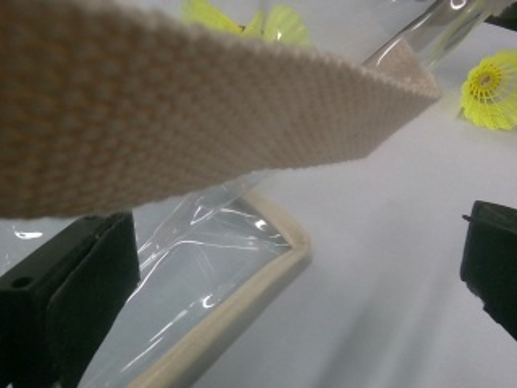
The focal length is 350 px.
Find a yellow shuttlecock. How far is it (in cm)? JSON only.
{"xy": [506, 88], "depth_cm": 30.8}
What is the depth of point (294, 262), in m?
0.17
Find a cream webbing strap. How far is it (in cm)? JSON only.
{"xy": [100, 107], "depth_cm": 3.1}
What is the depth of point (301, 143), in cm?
6.6
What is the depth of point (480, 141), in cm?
28.1
